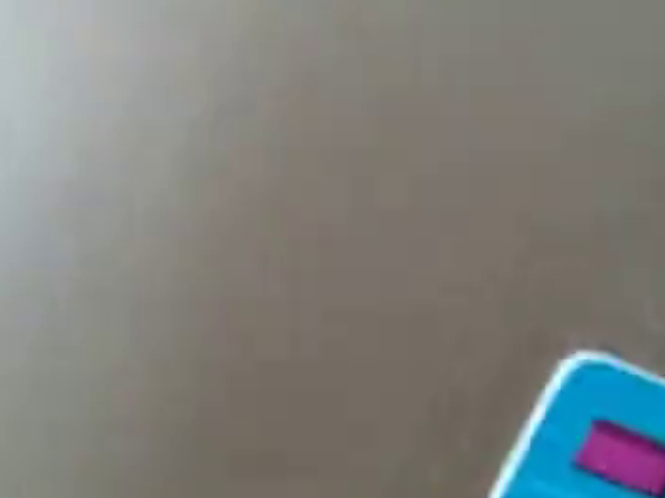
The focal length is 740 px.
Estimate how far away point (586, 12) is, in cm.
15.9
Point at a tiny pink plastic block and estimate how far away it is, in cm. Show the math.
Location: (641, 464)
Edge pixels: (620, 485), (640, 436)
Apparent size = sqrt((640 - 620)^2 + (485 - 436)^2) = 53 px
Real size ≈ 1.4 cm
Depth = focal length * real size / apparent size = 740 * 1.4 / 53 = 19.5 cm
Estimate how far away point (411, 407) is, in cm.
18.2
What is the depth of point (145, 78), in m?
0.169
